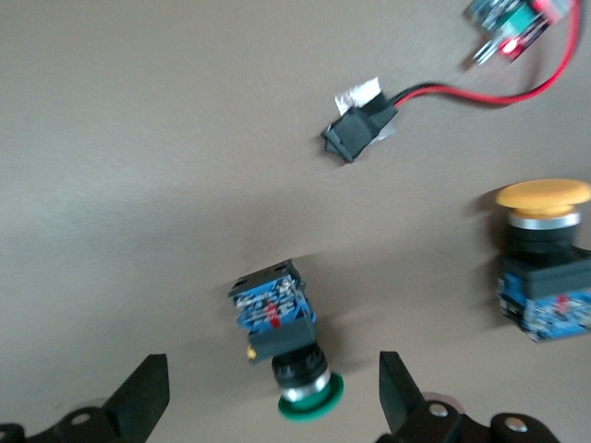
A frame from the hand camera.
- width of the black connector at 354,131 in scene: 0.019 metres.
- depth at the black connector at 354,131: 0.176 metres.
- length (the black connector at 354,131): 0.038 metres.
- the yellow-capped button at 552,197 distance from lens: 0.170 metres.
